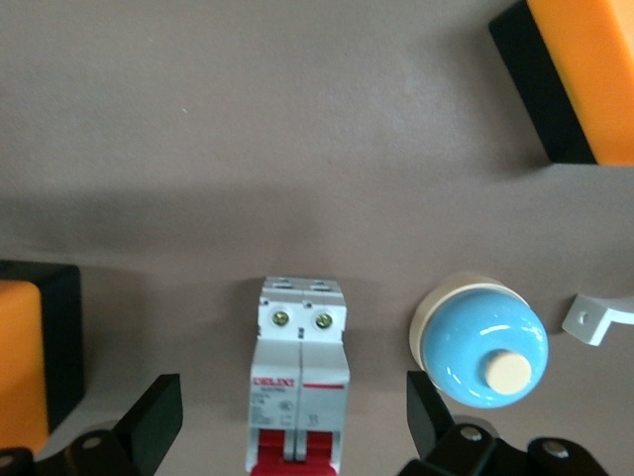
I need to move sideways to line up with the blue knob near (x=482, y=342), and the move is 83 millimetres to the right.
For a straight-on approach to the circuit breaker near (x=300, y=368), shift the end effector 4 millimetres to the right and 14 millimetres up.
The circuit breaker near (x=300, y=368) lies at roughly 142 millimetres from the camera.
The along-axis distance from the fingertips to the blue knob near (x=482, y=342) works out to 6 millimetres.
